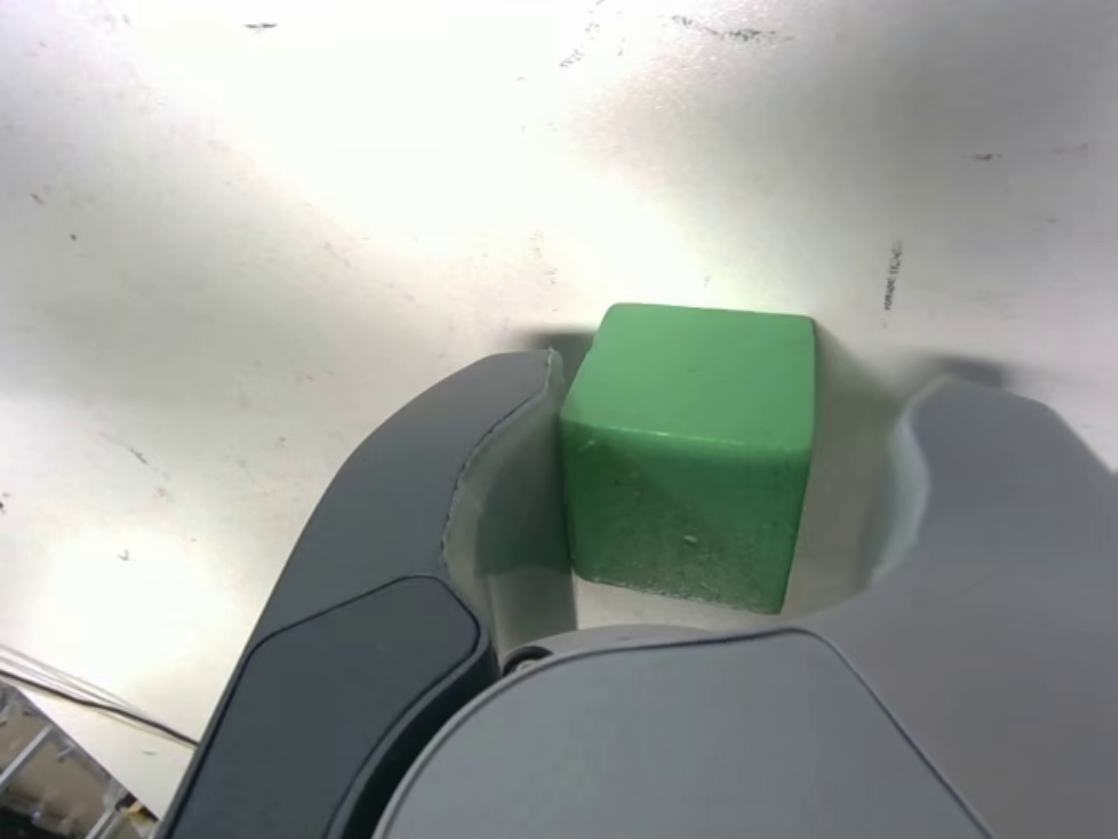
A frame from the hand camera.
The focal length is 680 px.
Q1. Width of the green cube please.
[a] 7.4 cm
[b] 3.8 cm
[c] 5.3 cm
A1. b

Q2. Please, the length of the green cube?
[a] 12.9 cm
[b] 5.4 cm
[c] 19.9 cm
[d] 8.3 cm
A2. b

